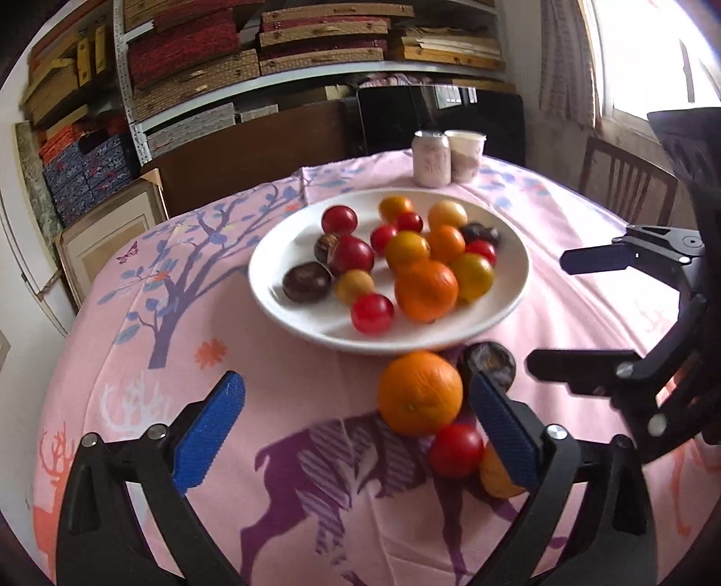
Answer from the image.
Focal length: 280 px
Is the red tomato at pixel (456, 450) more in the foreground than the spot at pixel (209, 383)?
Yep.

Could you tell me how far apart the red tomato at pixel (456, 450) and the spot at pixel (363, 174) really are (centimeters)? Answer in a sentence.
The red tomato at pixel (456, 450) and the spot at pixel (363, 174) sit about 49.4 centimetres from each other.

What's the distance to the spot at pixel (248, 432) from the camera position (centimeters)? Answer in a sentence.
Seen from the camera, the spot at pixel (248, 432) lies at a depth of 15.6 centimetres.

is the spot at pixel (363, 174) closer than 90 centimetres to the camera
Yep.

Of the two, the spot at pixel (250, 309) and the spot at pixel (310, 103), which is closest to the camera? Answer in a sentence.
In this photo, of the spot at pixel (250, 309) and the spot at pixel (310, 103), the one closer to the camera is the spot at pixel (250, 309).

How much more depth does the spot at pixel (182, 96) have than the spot at pixel (289, 238) (centimeters)? Answer in a sentence.
The depth gap between the spot at pixel (289, 238) and the farther spot at pixel (182, 96) is 40.3 centimetres.

